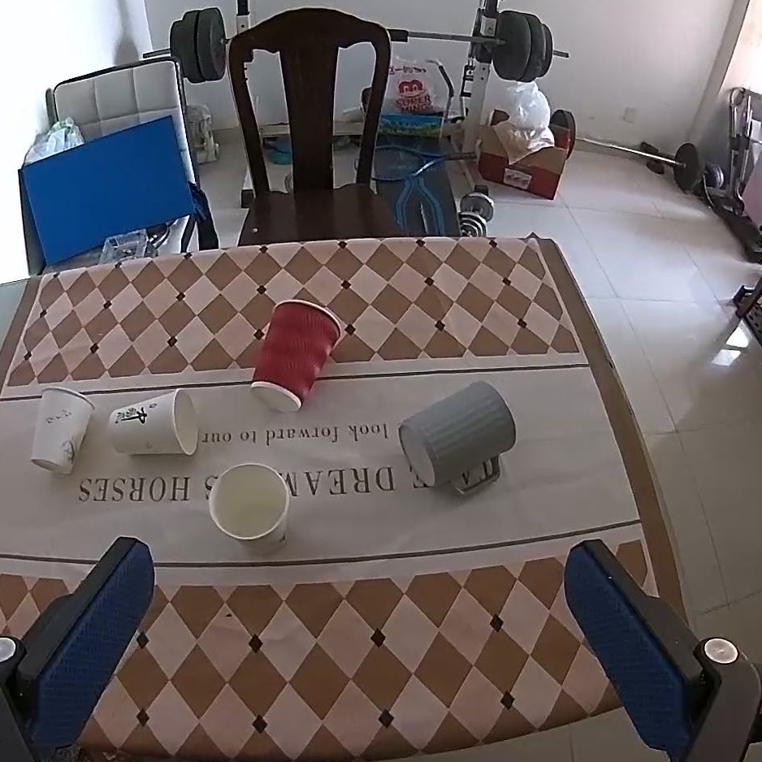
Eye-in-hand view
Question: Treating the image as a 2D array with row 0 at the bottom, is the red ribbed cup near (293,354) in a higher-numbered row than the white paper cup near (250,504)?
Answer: yes

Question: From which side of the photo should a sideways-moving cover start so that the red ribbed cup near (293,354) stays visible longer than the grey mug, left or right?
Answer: right

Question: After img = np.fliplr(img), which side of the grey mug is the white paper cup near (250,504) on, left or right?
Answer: right

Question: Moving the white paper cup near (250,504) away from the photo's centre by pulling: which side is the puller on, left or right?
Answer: left

